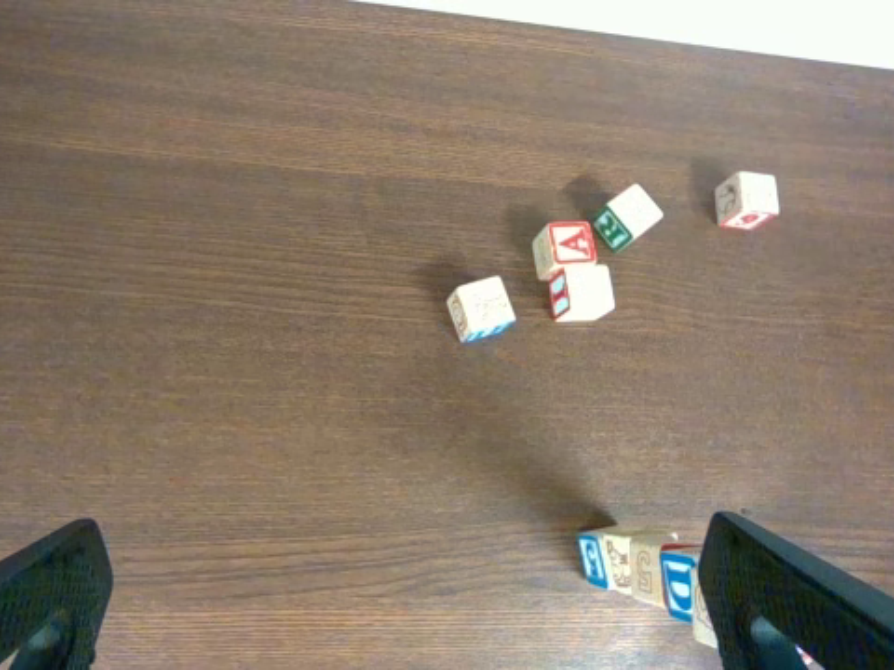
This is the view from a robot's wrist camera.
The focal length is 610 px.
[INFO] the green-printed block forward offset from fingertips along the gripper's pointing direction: 0.341 metres
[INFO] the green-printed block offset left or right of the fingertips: 0.142 metres to the right
